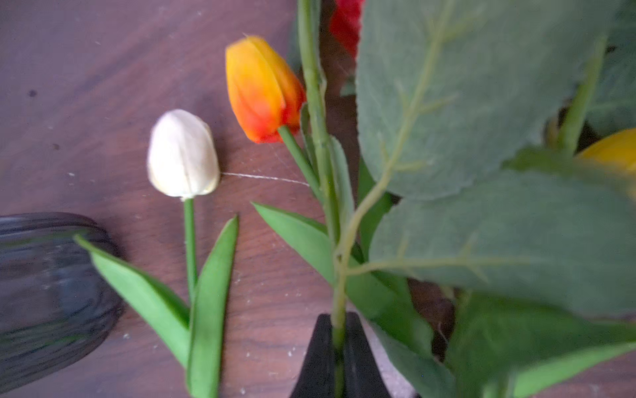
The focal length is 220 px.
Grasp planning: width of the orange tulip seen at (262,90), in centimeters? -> 3.4 centimeters.
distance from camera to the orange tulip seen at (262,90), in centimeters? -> 10.2 centimeters.
